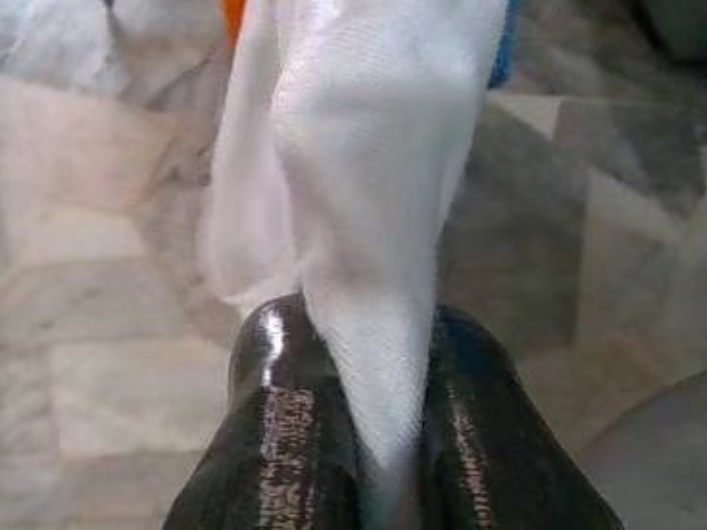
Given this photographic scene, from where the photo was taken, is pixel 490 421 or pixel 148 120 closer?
pixel 490 421

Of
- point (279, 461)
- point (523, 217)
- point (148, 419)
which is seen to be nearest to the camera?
point (279, 461)

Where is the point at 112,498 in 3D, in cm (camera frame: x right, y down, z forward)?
(-25.4, 24.7, 80.5)

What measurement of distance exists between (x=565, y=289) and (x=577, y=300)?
0.022 metres

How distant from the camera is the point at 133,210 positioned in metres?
1.030

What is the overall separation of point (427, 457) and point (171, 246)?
38.07 inches

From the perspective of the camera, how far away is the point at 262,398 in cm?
6.7

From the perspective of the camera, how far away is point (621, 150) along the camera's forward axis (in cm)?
123.8

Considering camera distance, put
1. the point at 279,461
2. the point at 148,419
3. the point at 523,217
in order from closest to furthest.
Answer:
the point at 279,461, the point at 148,419, the point at 523,217

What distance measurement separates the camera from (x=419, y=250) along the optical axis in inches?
2.85

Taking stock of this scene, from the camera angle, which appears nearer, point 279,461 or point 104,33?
point 279,461

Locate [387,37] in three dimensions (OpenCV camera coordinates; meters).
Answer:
(0.003, -0.022, 0.075)

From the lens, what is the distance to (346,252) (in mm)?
71

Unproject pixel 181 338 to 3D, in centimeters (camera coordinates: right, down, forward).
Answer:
(-20.5, 8.8, 92.3)

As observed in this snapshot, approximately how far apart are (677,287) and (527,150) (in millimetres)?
298

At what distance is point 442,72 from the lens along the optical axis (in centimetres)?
7.7

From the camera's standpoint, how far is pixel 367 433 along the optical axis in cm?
6.8

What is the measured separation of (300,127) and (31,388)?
0.879 meters

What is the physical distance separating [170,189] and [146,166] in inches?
2.14

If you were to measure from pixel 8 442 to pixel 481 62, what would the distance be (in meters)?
0.864

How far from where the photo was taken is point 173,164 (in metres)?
1.092

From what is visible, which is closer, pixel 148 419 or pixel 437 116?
pixel 437 116

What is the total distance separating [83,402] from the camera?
33.84 inches
